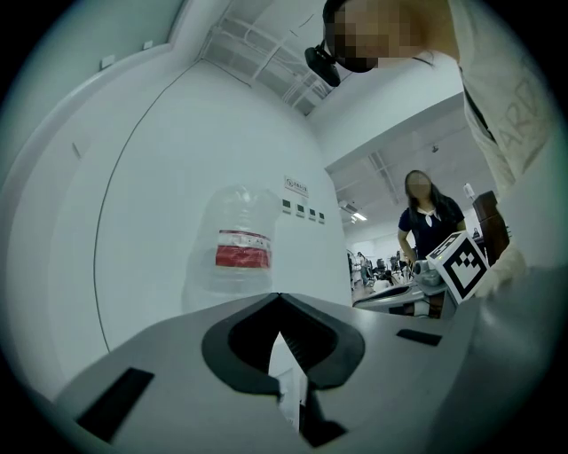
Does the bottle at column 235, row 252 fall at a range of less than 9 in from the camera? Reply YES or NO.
NO
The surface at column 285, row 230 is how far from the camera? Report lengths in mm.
855 mm
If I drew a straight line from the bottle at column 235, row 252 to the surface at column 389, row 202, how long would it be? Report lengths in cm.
654.0 cm
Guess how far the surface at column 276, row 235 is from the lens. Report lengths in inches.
31.4 in
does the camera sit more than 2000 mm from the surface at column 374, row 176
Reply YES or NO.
YES
